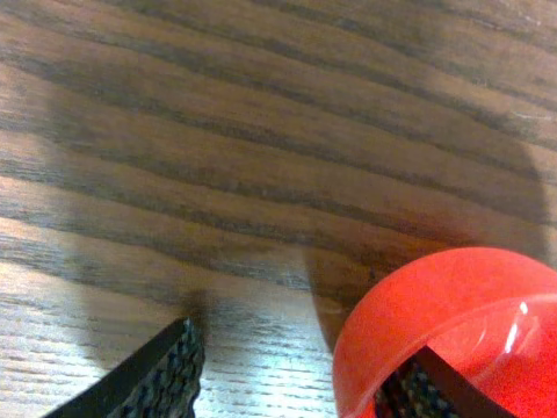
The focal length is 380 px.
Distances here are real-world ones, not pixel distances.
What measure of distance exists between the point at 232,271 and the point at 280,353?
28 mm

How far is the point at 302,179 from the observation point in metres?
0.092

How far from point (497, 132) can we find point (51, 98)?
106 mm

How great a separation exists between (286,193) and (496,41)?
0.205 feet

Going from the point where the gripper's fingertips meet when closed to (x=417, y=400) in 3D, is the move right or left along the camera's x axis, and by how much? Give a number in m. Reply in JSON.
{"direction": "right", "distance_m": 0.023}

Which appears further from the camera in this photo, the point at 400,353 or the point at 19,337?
the point at 19,337

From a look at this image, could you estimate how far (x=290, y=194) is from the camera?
93 mm

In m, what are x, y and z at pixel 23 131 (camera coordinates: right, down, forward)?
(-0.055, -0.017, 0.083)

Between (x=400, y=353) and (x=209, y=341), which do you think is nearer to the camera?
(x=400, y=353)

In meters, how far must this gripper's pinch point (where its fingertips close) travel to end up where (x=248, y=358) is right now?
0.014

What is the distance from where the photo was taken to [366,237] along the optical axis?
0.320 ft

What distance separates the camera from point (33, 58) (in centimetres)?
8.0

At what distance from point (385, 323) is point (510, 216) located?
0.053 m

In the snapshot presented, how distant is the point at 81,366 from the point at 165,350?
0.041 meters

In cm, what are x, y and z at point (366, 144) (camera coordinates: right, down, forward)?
(2.1, -1.6, 9.2)

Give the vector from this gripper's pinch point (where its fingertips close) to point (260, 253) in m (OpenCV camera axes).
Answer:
(-0.006, -0.023, 0.001)

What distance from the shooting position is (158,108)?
8.5cm

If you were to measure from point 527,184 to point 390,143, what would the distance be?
4.1cm

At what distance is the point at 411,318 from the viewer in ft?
0.240

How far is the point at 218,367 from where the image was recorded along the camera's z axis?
10.3cm

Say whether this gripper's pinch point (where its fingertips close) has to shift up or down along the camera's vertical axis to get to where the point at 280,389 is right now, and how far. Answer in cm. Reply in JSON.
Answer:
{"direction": "down", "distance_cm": 1.7}

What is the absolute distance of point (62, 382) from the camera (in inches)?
3.89

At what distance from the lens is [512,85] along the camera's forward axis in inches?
3.61

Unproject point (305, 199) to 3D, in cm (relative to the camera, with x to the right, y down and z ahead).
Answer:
(0.7, -0.2, 9.3)
